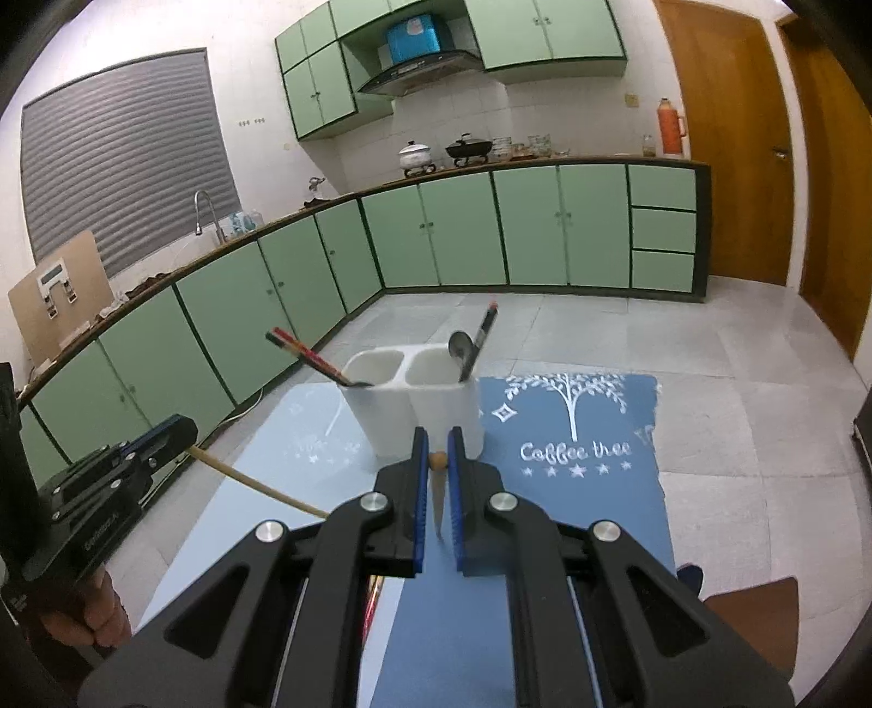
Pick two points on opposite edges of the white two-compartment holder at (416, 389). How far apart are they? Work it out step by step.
Actual size: about 14.2 cm
Opposite edges: (349, 405), (478, 400)
Size in pixels = sqrt((478 - 349)^2 + (405 - 400)^2) = 129 px
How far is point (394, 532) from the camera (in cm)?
6.8
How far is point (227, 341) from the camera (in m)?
1.37
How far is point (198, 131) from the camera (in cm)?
135.2
